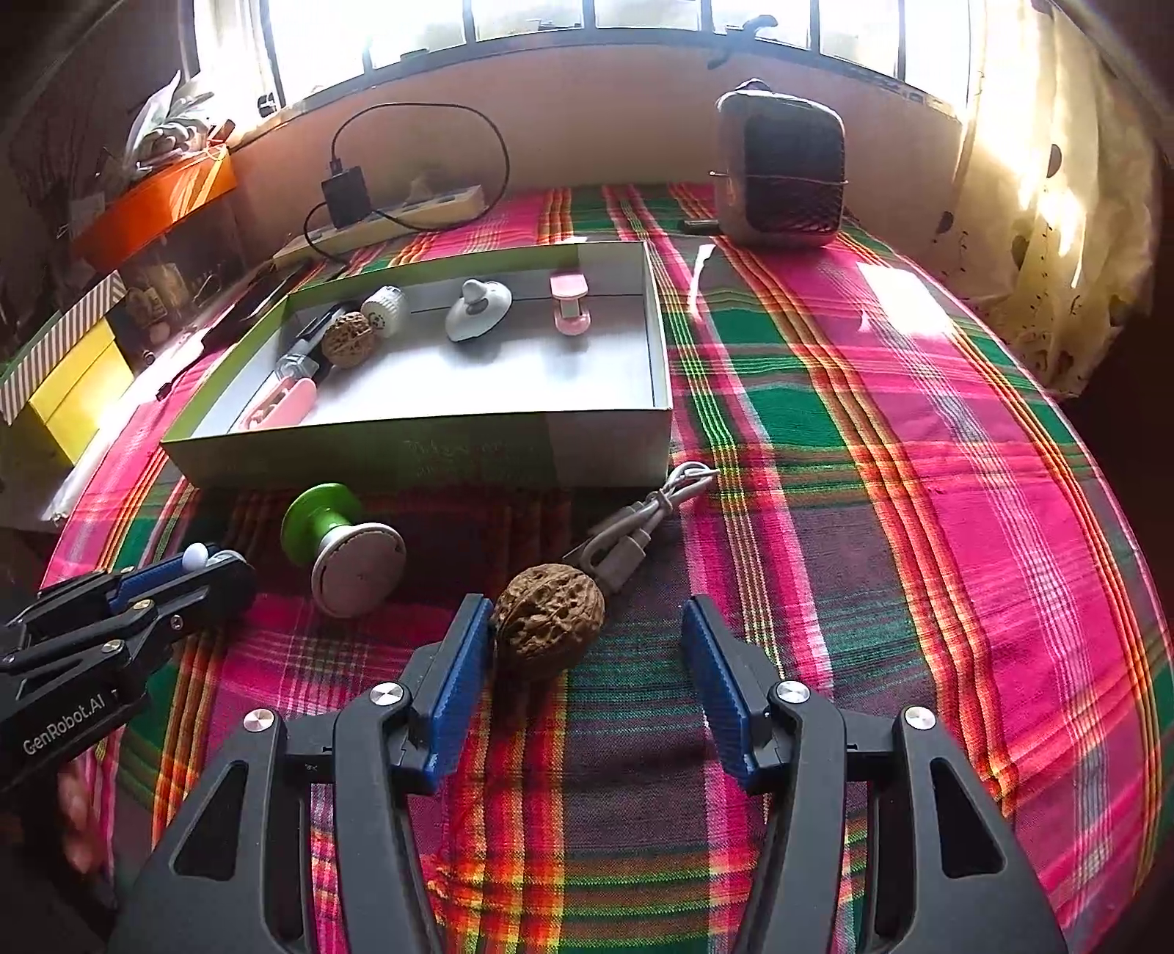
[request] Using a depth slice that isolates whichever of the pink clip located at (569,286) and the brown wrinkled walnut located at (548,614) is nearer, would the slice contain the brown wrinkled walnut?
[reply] yes
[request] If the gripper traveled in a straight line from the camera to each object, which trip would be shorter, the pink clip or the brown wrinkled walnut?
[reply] the brown wrinkled walnut
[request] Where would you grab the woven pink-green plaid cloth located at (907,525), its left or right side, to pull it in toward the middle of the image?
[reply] left
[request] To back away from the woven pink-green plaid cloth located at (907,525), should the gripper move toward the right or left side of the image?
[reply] left
